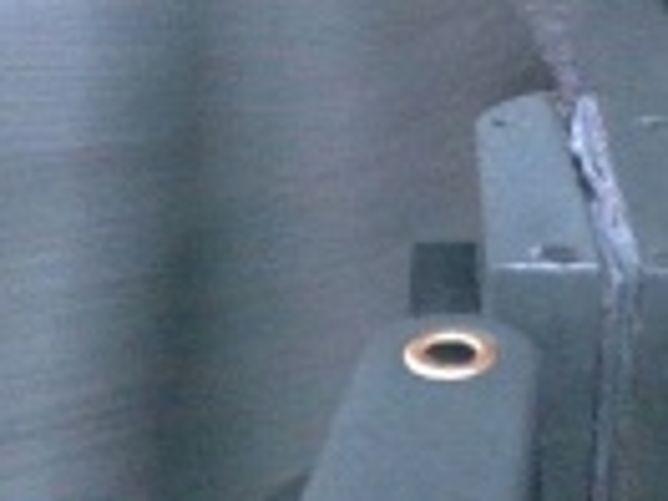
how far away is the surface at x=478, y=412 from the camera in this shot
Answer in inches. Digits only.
2.8
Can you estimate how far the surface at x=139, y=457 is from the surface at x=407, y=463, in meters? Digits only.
0.085
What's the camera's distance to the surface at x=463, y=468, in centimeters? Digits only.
6.7
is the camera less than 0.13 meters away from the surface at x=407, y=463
Yep
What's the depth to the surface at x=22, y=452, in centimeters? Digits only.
14.7
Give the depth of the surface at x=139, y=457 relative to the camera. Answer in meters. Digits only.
0.146
